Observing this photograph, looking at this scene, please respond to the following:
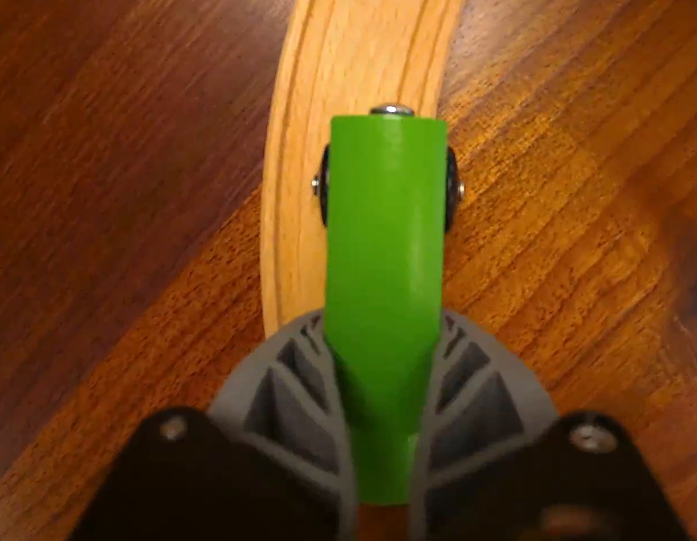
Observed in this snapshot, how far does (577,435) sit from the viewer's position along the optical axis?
0.262ft

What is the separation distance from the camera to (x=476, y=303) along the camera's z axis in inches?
5.88

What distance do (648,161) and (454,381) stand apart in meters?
0.086

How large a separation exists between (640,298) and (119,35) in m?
0.159

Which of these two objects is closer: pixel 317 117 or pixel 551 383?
pixel 317 117

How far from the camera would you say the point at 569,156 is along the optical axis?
14.0 cm

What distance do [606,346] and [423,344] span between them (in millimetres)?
68

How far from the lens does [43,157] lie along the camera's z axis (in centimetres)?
15.0

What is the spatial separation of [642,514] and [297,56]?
114 mm

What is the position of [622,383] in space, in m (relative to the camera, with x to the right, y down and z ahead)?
(0.076, 0.033, 0.151)

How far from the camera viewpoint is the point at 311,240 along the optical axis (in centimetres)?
13.9

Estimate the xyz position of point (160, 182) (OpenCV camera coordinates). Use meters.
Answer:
(-0.051, -0.022, 0.149)

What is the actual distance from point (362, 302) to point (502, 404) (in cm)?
3.3

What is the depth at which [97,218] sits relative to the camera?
0.152 meters

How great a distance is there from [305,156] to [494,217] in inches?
2.07

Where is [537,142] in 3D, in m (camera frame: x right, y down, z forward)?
(0.050, -0.032, 0.140)

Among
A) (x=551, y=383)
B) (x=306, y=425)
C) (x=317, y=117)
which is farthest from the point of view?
(x=551, y=383)

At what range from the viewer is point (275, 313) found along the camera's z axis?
0.145 metres

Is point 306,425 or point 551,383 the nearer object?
point 306,425

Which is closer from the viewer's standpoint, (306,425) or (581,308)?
(306,425)

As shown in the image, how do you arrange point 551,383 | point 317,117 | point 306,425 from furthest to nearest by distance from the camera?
point 551,383 > point 317,117 > point 306,425

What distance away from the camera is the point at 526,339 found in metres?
0.151

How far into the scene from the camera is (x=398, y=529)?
0.531ft
